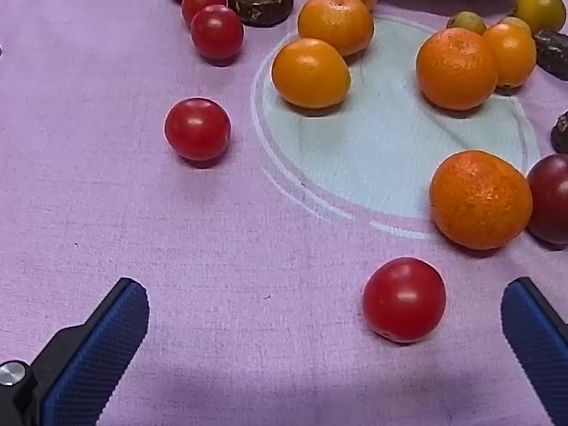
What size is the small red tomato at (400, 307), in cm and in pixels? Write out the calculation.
True span ≈ 3.1 cm
Edge pixels: (387, 339), (421, 260)
Span in pixels = √((421 - 387)² + (339 - 260)²) = 86 px
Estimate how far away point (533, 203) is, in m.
0.171
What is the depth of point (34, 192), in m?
0.176
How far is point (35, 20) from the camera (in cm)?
25.6
